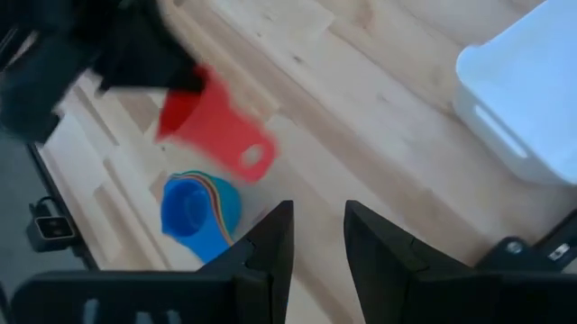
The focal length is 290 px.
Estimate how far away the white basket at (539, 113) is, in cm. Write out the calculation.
Actual span ≈ 13.3 cm
Opposite edges: (515, 22), (515, 174)
Span in pixels = 174 - 22 = 152 px
Depth = focal length · actual span / span in pixels = 290 · 13.3 / 152 = 25.4 cm
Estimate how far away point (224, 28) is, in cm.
43.8
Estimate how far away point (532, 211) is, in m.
0.27
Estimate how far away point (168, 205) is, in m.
0.33
